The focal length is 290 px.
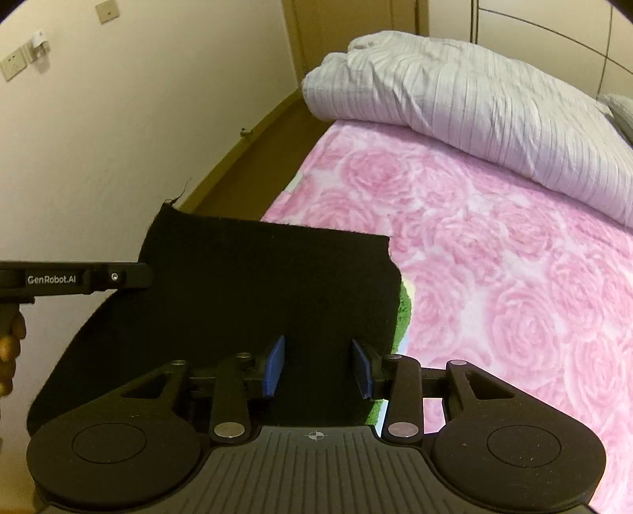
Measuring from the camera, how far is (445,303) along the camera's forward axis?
0.334 metres

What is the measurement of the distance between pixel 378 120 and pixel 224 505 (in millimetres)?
621

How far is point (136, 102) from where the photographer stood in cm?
82.2

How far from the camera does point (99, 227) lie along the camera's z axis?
862 millimetres

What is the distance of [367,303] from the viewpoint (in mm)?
167

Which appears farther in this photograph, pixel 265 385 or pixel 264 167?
pixel 264 167

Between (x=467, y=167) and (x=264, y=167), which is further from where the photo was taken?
(x=264, y=167)

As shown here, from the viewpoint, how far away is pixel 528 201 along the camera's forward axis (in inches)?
15.82

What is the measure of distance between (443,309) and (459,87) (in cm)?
40.3

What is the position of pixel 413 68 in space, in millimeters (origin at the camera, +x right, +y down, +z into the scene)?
(186, -399, 446)

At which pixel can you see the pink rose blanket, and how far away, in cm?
[495, 245], 36.7 cm

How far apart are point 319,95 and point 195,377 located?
629 mm

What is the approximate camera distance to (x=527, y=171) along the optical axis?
0.411 metres

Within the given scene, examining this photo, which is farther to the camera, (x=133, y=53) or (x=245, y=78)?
(x=245, y=78)

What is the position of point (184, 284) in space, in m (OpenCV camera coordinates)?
(-0.089, 0.008, 0.182)

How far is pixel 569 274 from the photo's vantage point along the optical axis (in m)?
0.317

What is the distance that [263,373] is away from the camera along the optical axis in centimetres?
9.3

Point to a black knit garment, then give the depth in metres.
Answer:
(257, 293), 0.173 metres

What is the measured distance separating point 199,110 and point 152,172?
0.389 m
